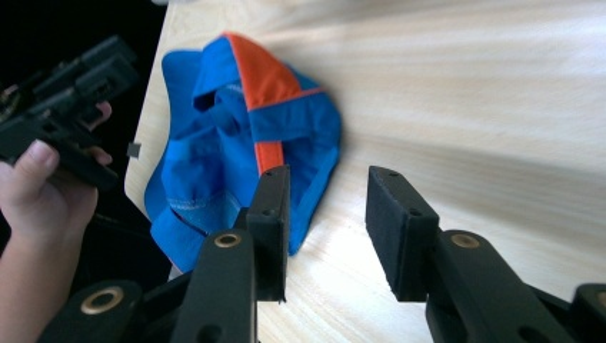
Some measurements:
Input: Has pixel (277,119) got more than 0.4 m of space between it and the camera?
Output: No
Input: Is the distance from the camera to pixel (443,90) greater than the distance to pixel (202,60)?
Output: No
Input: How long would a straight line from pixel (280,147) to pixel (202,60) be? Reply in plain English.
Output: 0.12 m or so.
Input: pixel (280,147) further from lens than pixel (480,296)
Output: Yes
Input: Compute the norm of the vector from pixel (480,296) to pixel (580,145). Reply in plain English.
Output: Around 0.10 m.
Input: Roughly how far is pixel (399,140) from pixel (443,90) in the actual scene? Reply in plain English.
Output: Estimated: 0.03 m.
